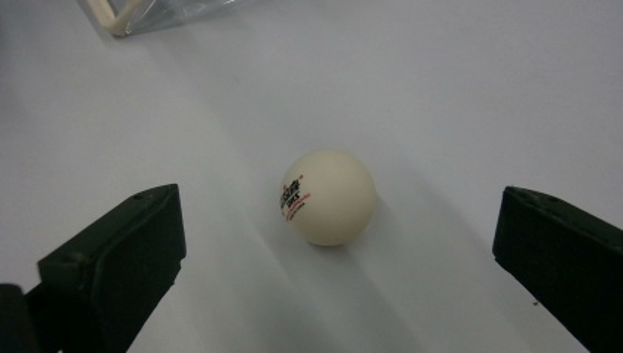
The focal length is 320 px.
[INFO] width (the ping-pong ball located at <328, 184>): 3.7 cm
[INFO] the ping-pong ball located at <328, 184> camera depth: 11.6 cm
